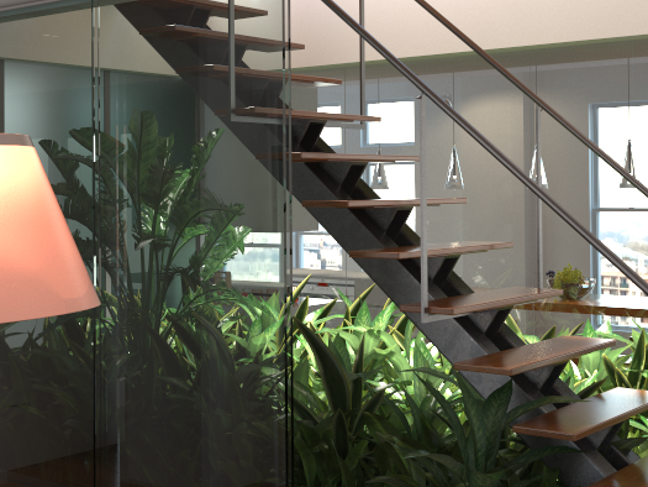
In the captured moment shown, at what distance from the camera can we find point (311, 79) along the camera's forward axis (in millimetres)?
4411

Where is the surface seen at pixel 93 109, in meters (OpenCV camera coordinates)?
(-0.86, -0.50, 4.03)

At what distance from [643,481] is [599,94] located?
2.60 meters

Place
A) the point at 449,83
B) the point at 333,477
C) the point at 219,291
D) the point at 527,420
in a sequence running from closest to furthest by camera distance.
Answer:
the point at 527,420, the point at 219,291, the point at 333,477, the point at 449,83

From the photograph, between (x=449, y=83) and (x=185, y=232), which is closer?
(x=185, y=232)

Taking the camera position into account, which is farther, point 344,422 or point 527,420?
point 344,422

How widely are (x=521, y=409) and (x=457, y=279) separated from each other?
2.21 ft

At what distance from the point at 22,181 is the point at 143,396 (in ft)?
8.42

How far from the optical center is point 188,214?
12.3 feet

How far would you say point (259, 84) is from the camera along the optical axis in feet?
11.5

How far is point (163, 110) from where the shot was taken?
3.79m

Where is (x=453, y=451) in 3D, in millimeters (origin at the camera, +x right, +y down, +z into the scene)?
(445, 712, 3829)

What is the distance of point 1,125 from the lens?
14.3 feet

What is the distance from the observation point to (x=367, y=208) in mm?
3985

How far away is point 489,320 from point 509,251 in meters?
2.12

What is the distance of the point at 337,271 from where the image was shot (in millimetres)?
6467

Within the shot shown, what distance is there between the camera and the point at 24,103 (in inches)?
168

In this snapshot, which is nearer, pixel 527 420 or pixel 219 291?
pixel 527 420

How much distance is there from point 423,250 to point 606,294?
7.54 ft

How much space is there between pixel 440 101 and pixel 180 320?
3.86 feet

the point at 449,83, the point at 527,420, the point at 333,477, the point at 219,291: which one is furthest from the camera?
the point at 449,83

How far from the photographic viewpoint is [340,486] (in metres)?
4.00

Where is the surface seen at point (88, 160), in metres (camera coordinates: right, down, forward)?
(-0.88, -0.31, 4.04)
